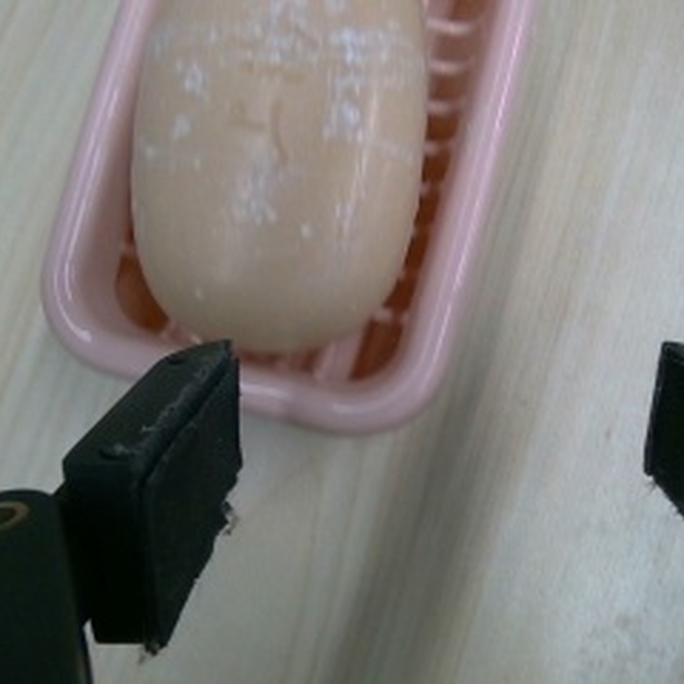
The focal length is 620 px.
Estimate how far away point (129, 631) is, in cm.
7.0
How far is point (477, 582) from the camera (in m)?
0.147
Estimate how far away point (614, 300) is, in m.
0.151
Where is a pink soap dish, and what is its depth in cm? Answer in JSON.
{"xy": [354, 386], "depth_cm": 12.2}
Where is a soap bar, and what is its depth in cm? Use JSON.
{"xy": [283, 104], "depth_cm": 11.2}
